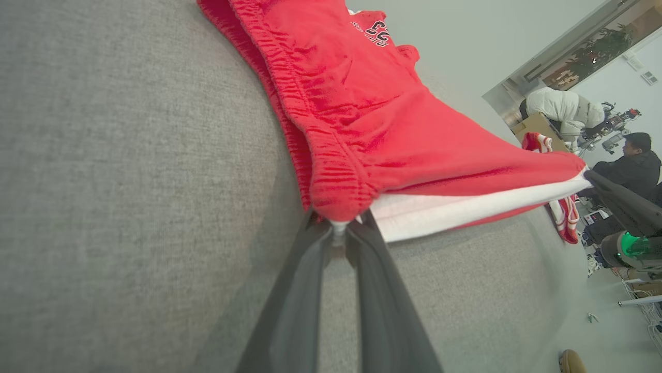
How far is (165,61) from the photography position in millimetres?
128

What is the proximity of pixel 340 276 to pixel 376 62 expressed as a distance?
20.8 cm

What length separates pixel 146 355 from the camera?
77mm

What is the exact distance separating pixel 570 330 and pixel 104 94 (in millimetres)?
1613

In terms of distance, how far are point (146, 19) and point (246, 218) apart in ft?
0.42

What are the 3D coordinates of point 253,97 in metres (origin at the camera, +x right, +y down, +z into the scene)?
(-0.049, -0.048, 0.151)

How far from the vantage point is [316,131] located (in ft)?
0.46

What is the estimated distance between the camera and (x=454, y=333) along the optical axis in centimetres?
16.3

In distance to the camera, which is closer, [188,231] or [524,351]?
[188,231]

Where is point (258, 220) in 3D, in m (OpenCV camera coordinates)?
(-0.036, 0.021, 0.117)

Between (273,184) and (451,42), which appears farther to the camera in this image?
(451,42)

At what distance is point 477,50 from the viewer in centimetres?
92.9

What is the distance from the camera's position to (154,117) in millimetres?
111

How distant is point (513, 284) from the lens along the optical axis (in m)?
0.23

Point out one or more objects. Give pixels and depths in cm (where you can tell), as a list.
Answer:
- garment [373,118]: 18.2 cm
- seated person [628,160]

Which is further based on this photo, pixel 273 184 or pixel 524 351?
pixel 524 351

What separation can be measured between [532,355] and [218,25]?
37.8 centimetres

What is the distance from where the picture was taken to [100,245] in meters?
0.08
